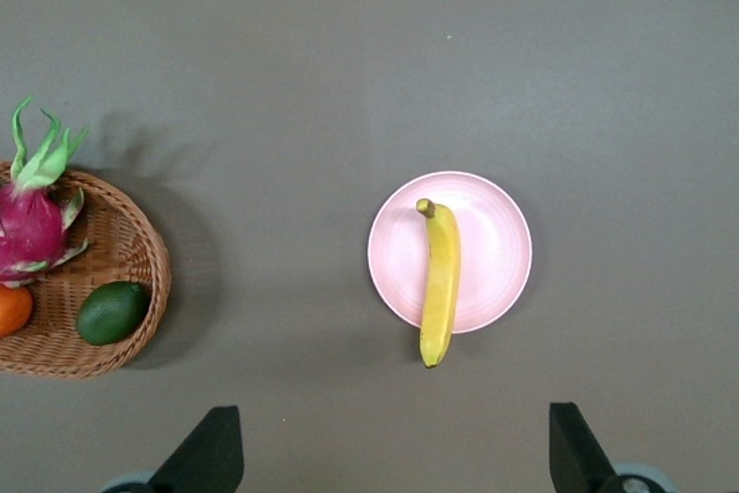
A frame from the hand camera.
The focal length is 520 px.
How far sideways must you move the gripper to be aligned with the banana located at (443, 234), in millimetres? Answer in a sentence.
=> I need to move sideways to line up with the banana located at (443, 234), and the move is 30 mm to the right.
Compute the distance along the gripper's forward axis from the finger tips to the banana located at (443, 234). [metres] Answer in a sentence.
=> The remaining forward travel before the fingers are even with the banana located at (443, 234) is 0.425 m.
